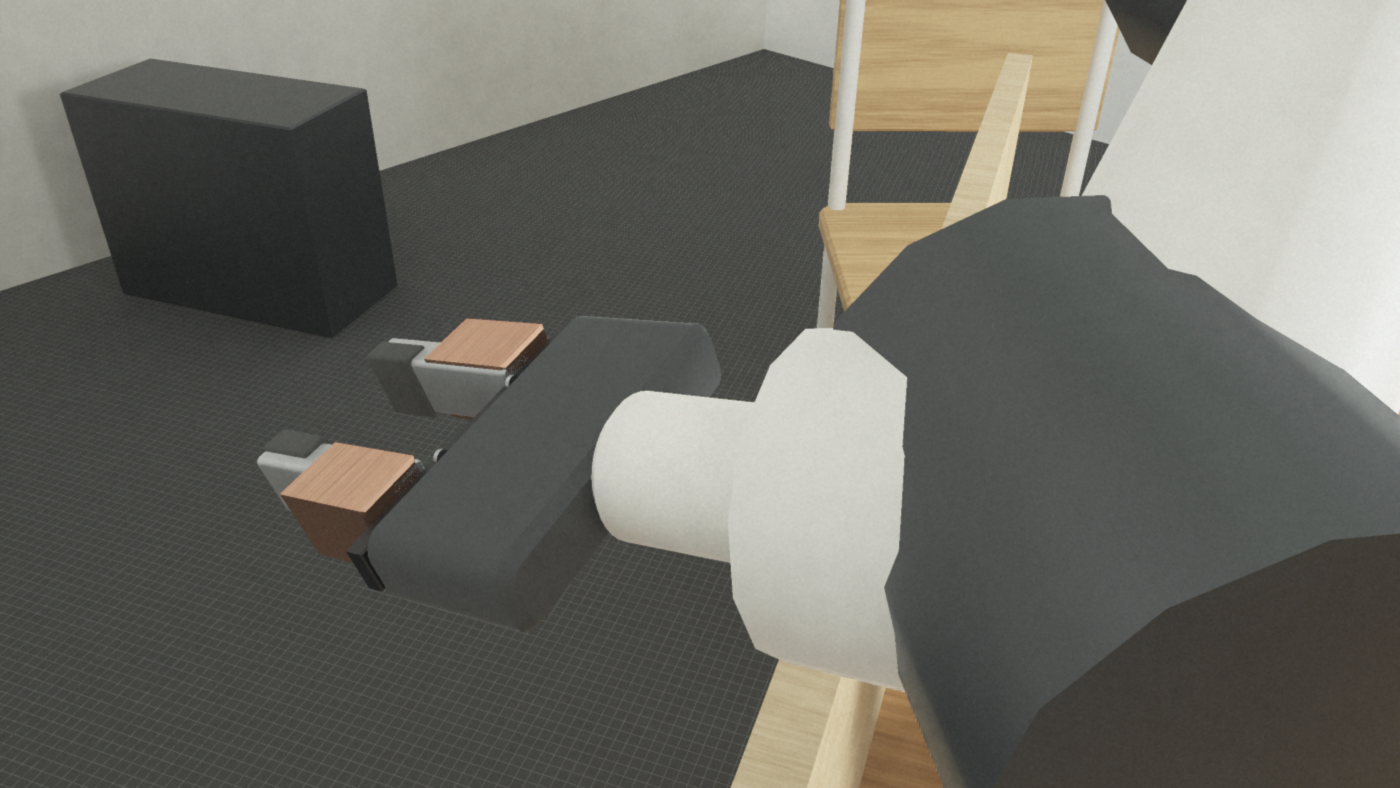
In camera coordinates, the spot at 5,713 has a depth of 1.45 meters.
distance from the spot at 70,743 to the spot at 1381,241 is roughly 1.61 meters
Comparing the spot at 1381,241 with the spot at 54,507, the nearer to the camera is the spot at 1381,241.
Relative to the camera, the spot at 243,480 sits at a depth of 1.87 meters.
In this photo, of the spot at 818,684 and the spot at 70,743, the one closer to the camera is the spot at 818,684.
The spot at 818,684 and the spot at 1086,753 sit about 0.17 meters from each other.
